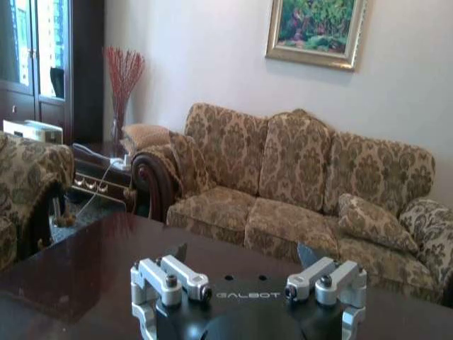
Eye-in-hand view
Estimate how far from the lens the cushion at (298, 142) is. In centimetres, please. The cushion at (298, 142) sits about 194.8 centimetres away.
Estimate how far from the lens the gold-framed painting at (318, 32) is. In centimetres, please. The gold-framed painting at (318, 32) sits about 207.1 centimetres away.
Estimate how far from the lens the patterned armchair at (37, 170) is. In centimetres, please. The patterned armchair at (37, 170) sits about 115.4 centimetres away.
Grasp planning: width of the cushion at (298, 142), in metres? Maybe 0.520 metres.
